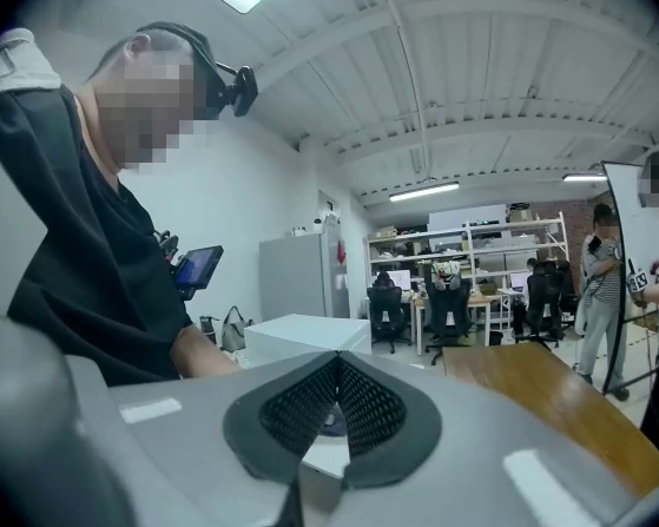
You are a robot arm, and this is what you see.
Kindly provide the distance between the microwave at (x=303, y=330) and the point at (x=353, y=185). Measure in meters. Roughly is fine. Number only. 3.1
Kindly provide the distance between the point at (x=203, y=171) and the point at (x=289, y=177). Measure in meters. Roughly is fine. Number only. 0.9
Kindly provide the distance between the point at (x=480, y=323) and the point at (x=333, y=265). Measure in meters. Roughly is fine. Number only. 3.0
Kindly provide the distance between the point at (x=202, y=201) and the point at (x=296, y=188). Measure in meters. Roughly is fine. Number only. 1.1
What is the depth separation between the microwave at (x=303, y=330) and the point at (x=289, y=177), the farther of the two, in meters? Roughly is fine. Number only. 1.2
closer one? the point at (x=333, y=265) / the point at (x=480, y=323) point at (x=333, y=265)
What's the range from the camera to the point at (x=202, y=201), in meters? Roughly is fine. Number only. 1.0
